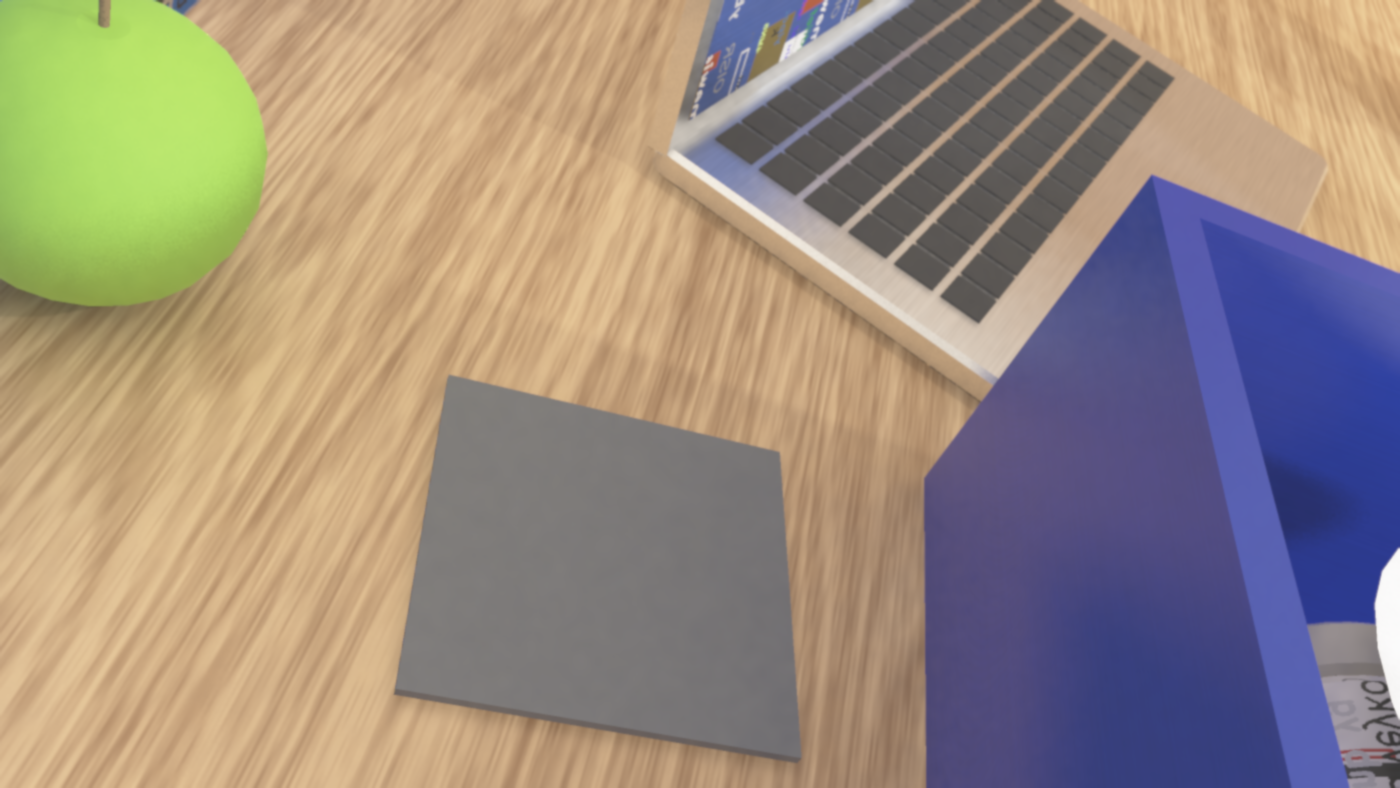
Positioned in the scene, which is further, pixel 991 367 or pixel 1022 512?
pixel 991 367

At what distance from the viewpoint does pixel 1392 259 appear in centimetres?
61.0

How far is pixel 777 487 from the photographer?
370 millimetres

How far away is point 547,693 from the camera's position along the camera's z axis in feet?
0.989

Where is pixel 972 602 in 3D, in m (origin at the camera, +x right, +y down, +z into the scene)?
(0.069, 0.053, 0.334)

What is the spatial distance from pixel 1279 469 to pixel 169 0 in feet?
1.755

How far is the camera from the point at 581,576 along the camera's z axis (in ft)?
1.071

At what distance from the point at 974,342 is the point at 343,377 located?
20.3cm

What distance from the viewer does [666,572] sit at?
33.7 cm

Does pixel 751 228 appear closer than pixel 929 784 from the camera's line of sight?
No

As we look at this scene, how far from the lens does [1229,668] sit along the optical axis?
224mm

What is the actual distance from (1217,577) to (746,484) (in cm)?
15.4

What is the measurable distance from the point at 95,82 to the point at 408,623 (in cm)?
13.7

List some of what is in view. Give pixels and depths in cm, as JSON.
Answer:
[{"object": "tile", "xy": [603, 576], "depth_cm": 32.9}]

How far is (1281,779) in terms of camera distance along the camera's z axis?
0.202m

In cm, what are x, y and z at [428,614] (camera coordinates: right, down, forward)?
(-6.3, 5.1, 30.4)

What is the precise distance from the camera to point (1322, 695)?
0.215 meters

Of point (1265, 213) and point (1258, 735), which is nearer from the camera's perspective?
point (1258, 735)
